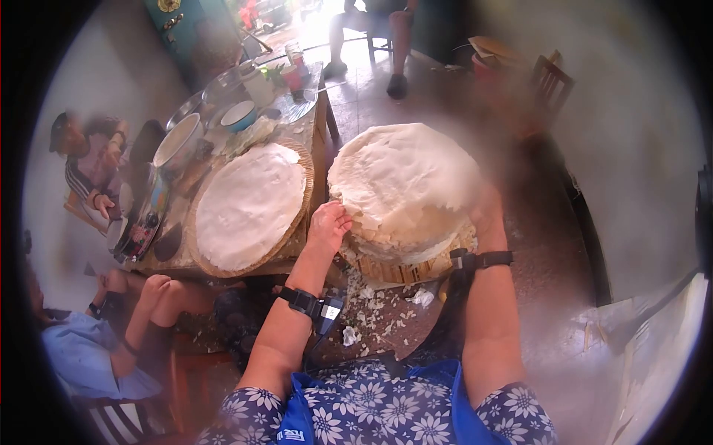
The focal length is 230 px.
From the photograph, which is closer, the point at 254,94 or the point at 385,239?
the point at 385,239

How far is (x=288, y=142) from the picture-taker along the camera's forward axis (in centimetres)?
58.8

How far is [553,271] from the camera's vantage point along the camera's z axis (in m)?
0.74

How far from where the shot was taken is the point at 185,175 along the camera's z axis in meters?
0.60

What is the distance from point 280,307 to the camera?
328 millimetres

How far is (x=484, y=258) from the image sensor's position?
347 mm

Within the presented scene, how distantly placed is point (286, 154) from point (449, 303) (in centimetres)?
51.6

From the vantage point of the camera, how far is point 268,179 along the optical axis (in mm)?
509

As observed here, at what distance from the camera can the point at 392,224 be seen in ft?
1.58

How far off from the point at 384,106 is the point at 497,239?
1.23 metres

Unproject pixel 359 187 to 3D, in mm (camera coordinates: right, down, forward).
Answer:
(-19, -79, 529)

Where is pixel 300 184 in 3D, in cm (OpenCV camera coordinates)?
(-15.2, -8.4, 49.6)

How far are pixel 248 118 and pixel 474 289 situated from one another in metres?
0.80

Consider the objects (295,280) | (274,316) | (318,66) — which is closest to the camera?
(274,316)

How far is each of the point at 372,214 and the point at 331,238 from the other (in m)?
0.12

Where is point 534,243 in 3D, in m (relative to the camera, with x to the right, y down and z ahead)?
(0.769, 0.103, 0.834)

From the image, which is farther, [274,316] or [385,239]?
[385,239]

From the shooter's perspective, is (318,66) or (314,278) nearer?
(314,278)

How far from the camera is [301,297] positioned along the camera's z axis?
0.35 m

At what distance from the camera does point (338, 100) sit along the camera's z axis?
140.8 centimetres

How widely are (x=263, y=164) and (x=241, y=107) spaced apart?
0.990 ft

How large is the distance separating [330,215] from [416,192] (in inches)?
7.54

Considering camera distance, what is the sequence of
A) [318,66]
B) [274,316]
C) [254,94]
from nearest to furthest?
[274,316], [254,94], [318,66]
